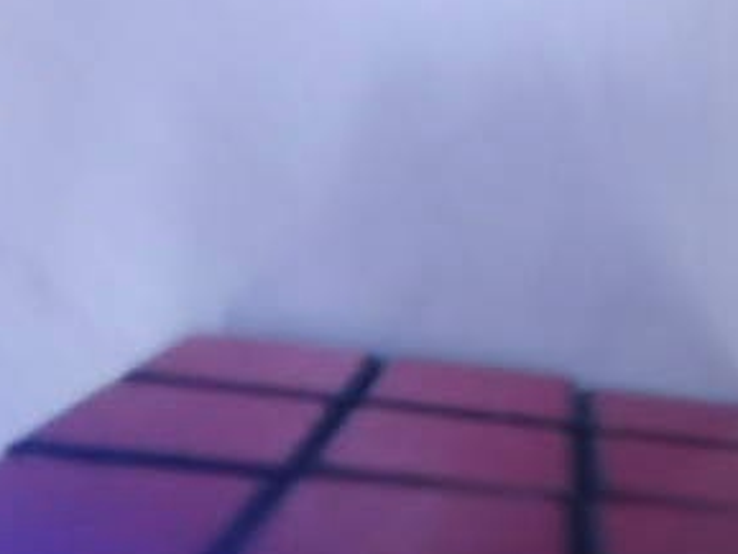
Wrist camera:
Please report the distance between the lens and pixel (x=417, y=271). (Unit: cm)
11.7 cm
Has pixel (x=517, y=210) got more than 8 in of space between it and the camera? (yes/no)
No
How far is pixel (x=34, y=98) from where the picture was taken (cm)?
12.3 cm
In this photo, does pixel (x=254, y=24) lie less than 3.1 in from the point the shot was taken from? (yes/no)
No
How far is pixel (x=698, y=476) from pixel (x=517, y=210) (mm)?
37 mm
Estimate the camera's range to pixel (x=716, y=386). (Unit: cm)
11.2 cm
